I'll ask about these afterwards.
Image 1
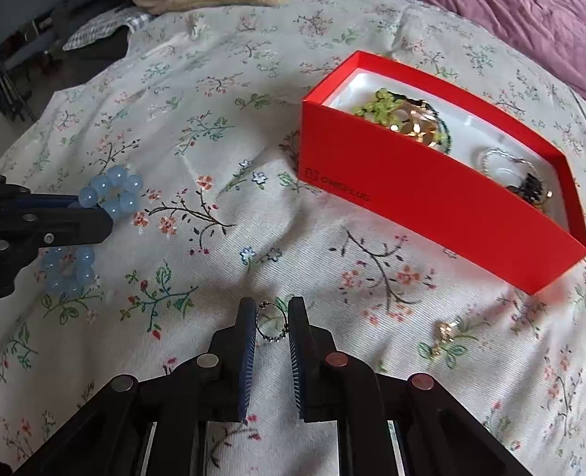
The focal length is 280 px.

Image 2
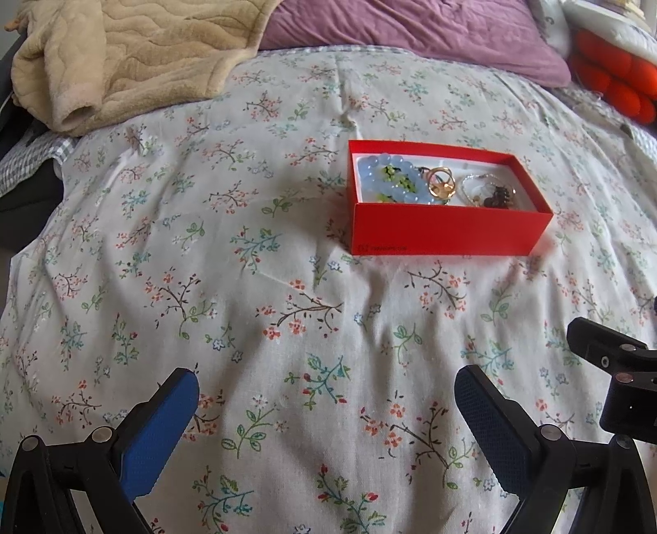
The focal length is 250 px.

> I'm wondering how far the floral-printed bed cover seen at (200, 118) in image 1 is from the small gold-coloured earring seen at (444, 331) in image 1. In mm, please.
Close to 219 mm.
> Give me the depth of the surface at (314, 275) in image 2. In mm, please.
232 mm or so.
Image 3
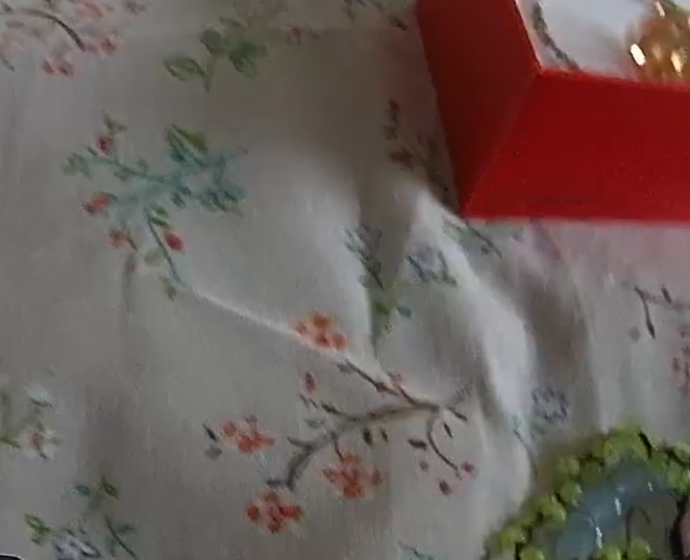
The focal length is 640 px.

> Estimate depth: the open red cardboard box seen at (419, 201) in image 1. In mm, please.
The camera is 134 mm from the open red cardboard box seen at (419, 201) in image 1.
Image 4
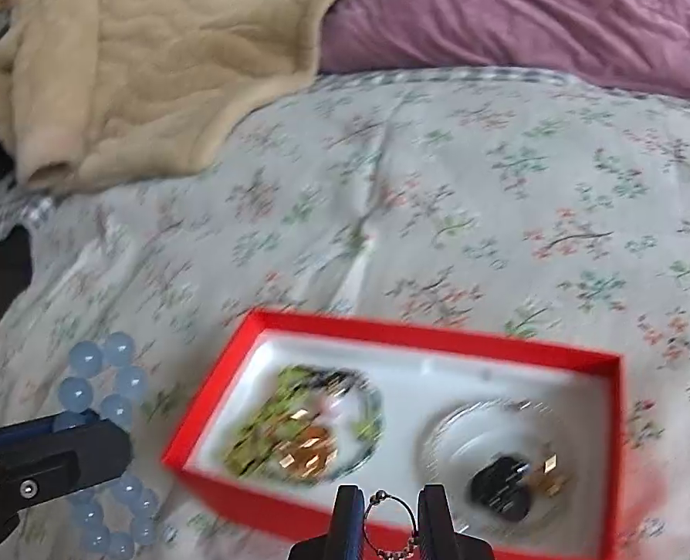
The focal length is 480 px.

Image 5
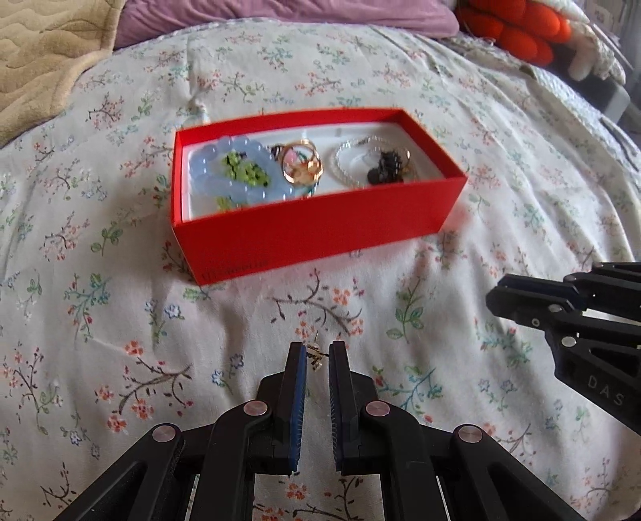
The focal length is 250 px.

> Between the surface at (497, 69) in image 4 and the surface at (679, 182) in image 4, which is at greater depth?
It would be the surface at (497, 69) in image 4.
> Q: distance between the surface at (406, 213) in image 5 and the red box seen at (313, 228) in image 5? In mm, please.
62 mm or so.
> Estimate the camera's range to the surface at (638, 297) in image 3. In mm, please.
196 mm or so.
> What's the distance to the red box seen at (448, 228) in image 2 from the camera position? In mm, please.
It's about 221 mm away.
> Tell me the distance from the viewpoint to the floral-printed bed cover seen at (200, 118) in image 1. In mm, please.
Its depth is about 199 mm.
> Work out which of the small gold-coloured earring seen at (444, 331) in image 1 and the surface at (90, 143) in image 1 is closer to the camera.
It's the small gold-coloured earring seen at (444, 331) in image 1.
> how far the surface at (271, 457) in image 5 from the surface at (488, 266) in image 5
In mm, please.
They're about 196 mm apart.
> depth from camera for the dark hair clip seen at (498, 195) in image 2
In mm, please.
About 225 mm.
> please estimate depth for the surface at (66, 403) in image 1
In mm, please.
Around 90 mm.
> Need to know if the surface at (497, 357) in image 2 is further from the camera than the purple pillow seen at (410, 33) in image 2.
no
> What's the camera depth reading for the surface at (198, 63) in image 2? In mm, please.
It's 434 mm away.
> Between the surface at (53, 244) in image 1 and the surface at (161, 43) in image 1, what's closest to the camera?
The surface at (53, 244) in image 1 is in front.
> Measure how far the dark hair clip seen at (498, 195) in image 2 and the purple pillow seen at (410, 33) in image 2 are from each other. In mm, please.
Looks like 542 mm.
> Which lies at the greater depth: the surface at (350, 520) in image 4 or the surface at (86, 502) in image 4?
That would be the surface at (86, 502) in image 4.
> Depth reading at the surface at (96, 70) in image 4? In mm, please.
I'd estimate 666 mm.
